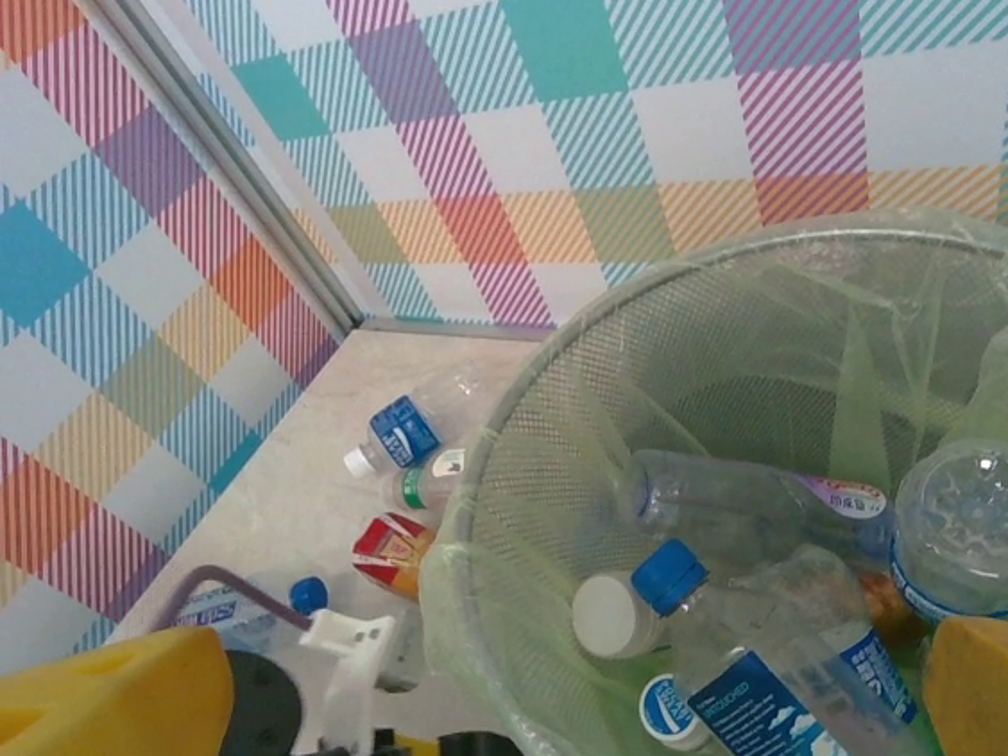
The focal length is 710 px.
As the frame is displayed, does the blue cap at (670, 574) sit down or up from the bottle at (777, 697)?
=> up
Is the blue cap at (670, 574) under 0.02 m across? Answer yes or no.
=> no
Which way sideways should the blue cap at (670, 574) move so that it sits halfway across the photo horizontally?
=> left
